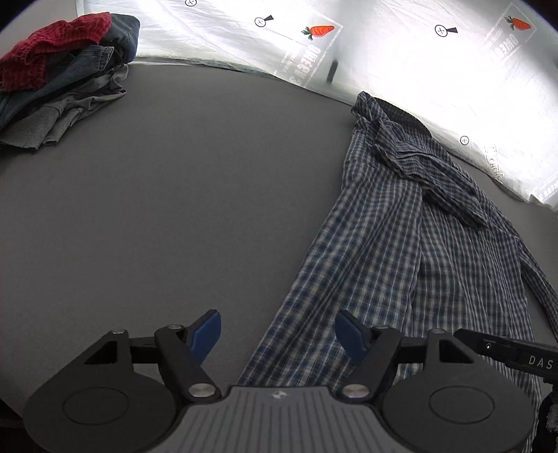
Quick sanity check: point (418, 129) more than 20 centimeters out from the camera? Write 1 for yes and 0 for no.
1
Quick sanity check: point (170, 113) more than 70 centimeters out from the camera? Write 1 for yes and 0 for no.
0
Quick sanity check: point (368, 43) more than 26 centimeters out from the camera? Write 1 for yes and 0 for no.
1
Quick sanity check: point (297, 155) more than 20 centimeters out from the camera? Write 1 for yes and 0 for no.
1
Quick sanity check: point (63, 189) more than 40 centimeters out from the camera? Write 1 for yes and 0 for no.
0
